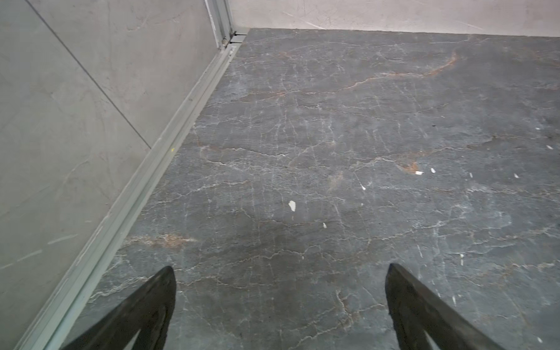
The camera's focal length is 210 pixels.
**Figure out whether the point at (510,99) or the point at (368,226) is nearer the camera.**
point at (368,226)

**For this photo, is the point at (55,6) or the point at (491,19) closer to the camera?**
point at (55,6)

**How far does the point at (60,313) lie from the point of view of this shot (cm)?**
20.5

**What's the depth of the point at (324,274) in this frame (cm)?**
17.6

